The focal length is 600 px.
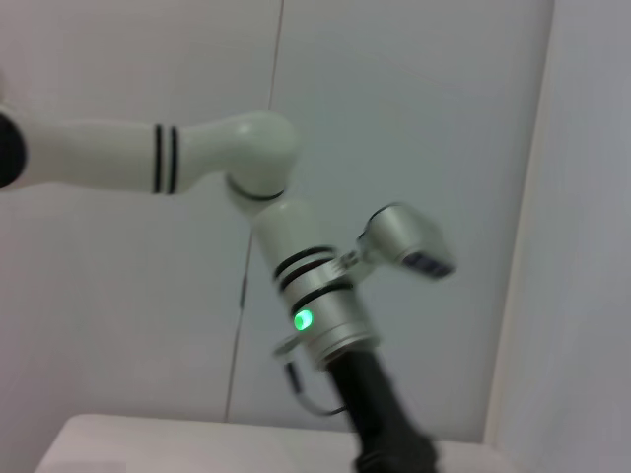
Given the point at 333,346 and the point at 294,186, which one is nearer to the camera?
the point at 333,346

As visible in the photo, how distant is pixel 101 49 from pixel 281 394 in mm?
452

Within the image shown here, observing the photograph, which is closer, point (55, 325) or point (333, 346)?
point (333, 346)

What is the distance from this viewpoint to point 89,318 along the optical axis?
69.0 cm

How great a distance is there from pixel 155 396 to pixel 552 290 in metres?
0.488

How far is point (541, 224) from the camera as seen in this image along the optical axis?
0.753 m

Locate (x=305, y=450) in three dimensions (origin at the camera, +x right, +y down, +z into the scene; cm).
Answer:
(-1.9, 24.0, 67.7)

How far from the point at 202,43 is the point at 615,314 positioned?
0.533m

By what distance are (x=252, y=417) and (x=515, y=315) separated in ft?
1.169

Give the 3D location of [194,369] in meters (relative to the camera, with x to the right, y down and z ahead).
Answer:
(-0.153, 0.157, 0.718)

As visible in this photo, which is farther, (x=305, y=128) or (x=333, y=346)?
(x=305, y=128)

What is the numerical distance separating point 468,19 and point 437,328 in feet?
1.288

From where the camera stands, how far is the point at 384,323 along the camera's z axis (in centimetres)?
75.9

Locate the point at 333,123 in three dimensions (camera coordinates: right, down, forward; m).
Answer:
(0.014, -0.139, 0.726)

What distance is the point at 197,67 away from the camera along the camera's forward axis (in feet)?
2.247

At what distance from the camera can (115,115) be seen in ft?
2.228

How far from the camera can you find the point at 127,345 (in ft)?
2.301

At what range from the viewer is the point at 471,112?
30.17 inches

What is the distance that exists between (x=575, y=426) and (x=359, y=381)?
33.5cm

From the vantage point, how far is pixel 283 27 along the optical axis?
0.696 m

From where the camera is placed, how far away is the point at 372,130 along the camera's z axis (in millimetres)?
737
